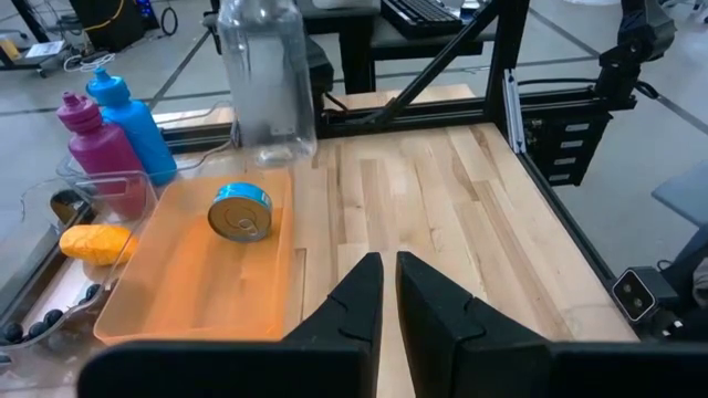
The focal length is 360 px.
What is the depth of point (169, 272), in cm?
48.9
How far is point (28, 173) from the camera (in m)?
2.292
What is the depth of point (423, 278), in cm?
8.6
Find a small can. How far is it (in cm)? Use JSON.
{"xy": [240, 210], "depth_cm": 48.5}
